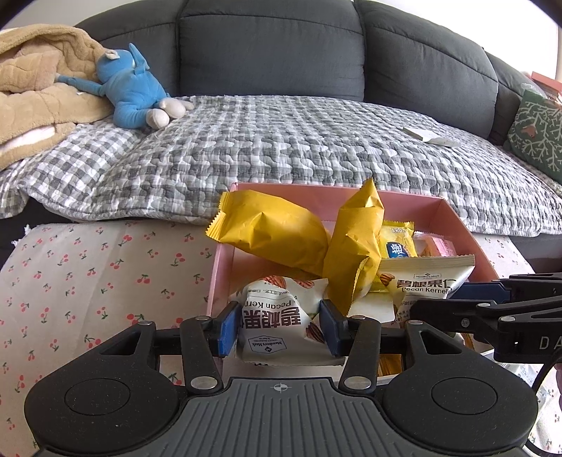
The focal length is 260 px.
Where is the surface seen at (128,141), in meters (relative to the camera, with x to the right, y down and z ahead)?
(-0.300, -0.198, 0.421)

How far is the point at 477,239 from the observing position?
310 millimetres

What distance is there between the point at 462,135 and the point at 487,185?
1.508ft

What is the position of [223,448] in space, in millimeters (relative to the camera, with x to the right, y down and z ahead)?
(-11, 39, 38)

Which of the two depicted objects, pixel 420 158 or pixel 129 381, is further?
pixel 420 158

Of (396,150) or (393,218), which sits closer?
(393,218)

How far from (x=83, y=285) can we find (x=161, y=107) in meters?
0.395

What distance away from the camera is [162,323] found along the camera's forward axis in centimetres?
19.5

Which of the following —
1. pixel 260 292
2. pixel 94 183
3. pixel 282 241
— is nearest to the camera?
pixel 260 292

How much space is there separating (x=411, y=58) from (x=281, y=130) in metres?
0.626

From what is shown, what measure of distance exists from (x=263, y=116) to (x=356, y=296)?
428mm

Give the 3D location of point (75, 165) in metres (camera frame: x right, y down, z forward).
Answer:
(-0.319, -0.120, 0.300)

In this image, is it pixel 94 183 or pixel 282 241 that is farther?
pixel 94 183

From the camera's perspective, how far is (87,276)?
0.217m

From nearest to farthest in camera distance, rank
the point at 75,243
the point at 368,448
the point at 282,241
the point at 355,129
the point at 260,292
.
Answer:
the point at 368,448 → the point at 260,292 → the point at 282,241 → the point at 75,243 → the point at 355,129

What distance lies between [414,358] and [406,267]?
11.5 cm

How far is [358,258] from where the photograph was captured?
6.23 inches

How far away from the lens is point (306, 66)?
61.2 centimetres

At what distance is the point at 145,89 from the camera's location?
1.491 ft

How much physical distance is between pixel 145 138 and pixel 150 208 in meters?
0.243

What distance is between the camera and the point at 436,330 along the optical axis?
8.2 centimetres

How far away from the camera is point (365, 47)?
2.094 ft

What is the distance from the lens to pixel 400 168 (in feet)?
1.023
